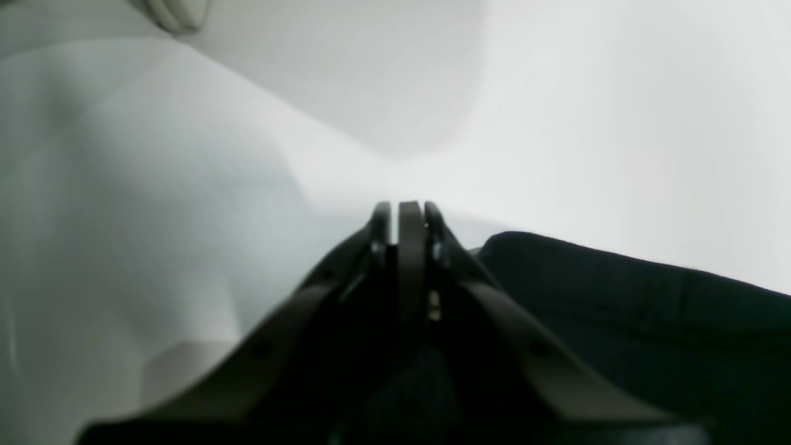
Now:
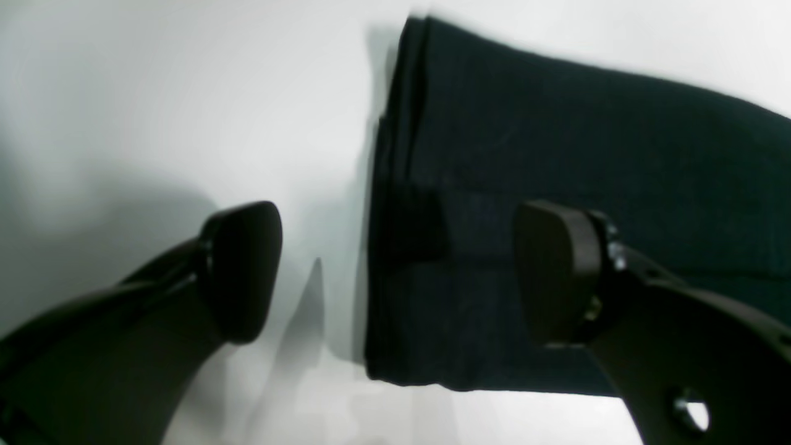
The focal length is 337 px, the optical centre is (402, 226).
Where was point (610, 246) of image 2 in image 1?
on the gripper
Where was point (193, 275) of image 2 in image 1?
on the gripper
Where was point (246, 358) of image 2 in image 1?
out of view
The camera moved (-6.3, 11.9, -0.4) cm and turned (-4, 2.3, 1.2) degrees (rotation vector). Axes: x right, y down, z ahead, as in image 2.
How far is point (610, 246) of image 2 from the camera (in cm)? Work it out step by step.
Match in image 1: it moves with the camera, so can't triangulate
Estimated depth ≈ 6.9 cm
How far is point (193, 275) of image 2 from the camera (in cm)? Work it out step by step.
Match in image 1: it moves with the camera, so can't triangulate
Estimated depth ≈ 6.7 cm
